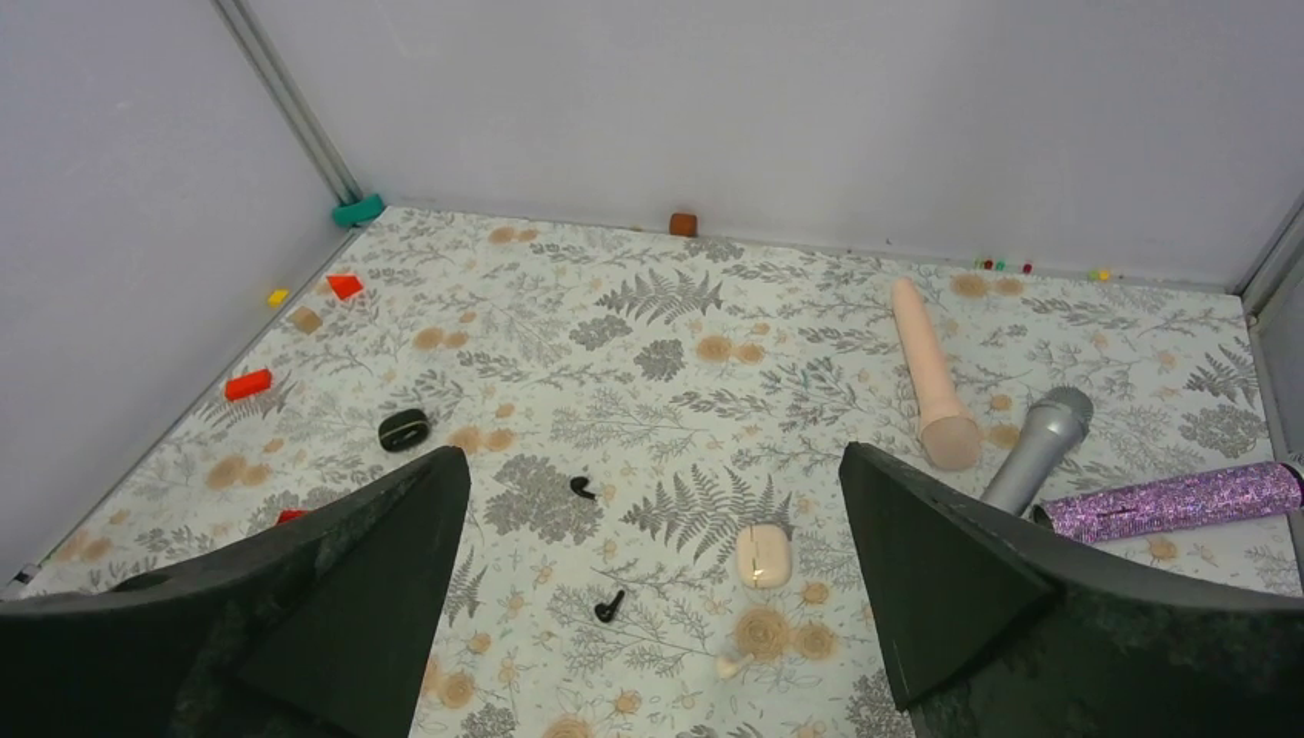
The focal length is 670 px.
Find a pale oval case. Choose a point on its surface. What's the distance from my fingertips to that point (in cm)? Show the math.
Where the fingertips would meet: at (654, 458), depth ≈ 14.9 cm
Pale oval case: at (763, 538), depth ≈ 58.0 cm
Ahead = object depth − fingertip depth = 58.0 − 14.9 = 43.1 cm
Right of the fingertips ≈ 9.2 cm
Down from the fingertips ≈ 12.3 cm
Total distance = √(ahead² + right² + down²) = √(43.1² + 9.2² + 12.3²) = 45.8 cm
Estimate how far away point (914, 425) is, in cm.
63.3
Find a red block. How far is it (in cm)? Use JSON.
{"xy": [246, 385], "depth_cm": 81.2}
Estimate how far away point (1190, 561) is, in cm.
51.2
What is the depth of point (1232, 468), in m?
0.522
